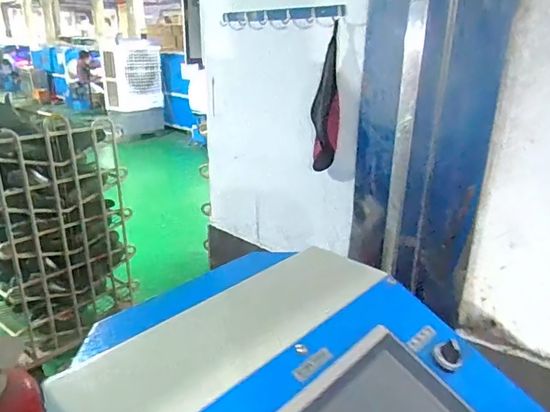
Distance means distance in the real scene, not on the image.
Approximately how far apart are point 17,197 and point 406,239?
1678 mm

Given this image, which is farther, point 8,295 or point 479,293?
point 8,295

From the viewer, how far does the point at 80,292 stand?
2240 millimetres

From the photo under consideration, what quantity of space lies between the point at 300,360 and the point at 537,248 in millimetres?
664

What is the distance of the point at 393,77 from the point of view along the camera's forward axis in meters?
1.017

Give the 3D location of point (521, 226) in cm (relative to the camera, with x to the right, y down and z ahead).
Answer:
(48.8, 4.1, 88.7)

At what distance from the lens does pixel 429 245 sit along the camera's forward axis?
106.5 cm

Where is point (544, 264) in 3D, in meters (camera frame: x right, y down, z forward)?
(0.525, 0.114, 0.872)

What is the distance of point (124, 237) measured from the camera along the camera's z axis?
7.768 feet

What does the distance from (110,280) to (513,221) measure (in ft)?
6.692

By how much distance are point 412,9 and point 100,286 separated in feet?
6.609

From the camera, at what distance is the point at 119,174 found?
231.8cm

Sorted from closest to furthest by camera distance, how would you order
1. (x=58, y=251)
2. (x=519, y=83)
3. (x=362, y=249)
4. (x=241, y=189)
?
(x=519, y=83)
(x=362, y=249)
(x=241, y=189)
(x=58, y=251)

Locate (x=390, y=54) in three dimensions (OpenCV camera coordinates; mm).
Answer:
(260, -342, 1011)

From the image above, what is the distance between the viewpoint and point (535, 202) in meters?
0.859

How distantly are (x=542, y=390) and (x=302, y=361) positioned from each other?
0.781 m

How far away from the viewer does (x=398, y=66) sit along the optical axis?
1003 millimetres

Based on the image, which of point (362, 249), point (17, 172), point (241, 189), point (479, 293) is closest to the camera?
point (479, 293)

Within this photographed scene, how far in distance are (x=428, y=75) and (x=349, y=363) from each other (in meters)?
0.754

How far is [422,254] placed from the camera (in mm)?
1080

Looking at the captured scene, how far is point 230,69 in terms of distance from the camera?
141.2 cm

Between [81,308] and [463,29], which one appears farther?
[81,308]
